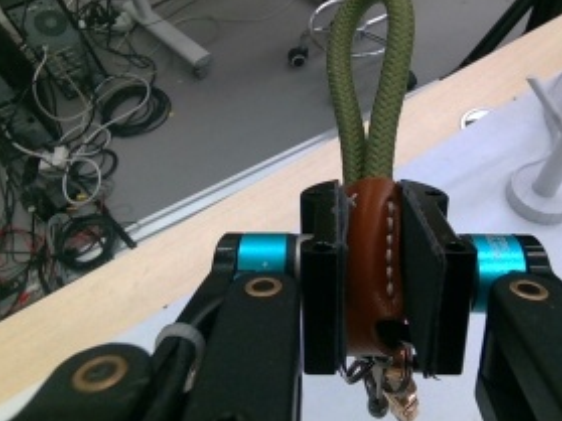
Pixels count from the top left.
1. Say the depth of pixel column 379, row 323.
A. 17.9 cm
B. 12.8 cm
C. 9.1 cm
C.
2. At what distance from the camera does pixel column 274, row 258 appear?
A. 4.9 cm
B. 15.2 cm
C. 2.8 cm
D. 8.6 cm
D.
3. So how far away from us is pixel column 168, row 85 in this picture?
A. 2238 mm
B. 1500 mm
B.
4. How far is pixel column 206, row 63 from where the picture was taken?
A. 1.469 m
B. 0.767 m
A.
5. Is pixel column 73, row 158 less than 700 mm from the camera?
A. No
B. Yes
A.
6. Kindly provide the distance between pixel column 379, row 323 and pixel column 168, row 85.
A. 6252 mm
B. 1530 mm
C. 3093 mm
B.
